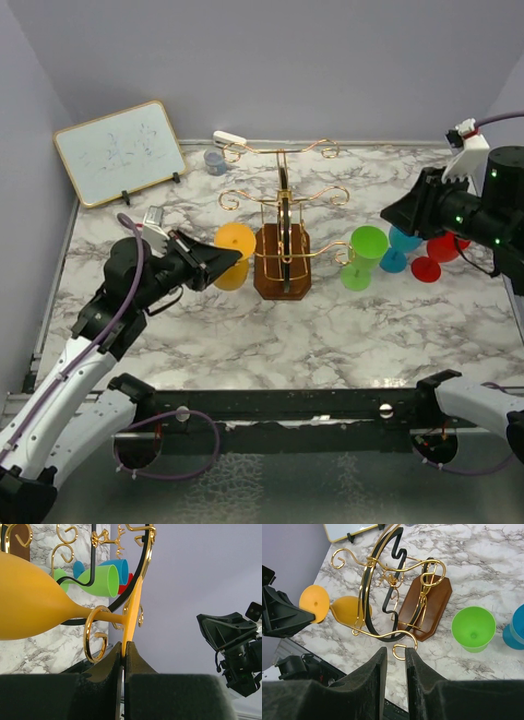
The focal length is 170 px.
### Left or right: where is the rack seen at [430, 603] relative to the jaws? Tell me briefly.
Going by the photo, right.

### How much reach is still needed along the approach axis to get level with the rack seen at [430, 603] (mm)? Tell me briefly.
320 mm in the pointing direction.

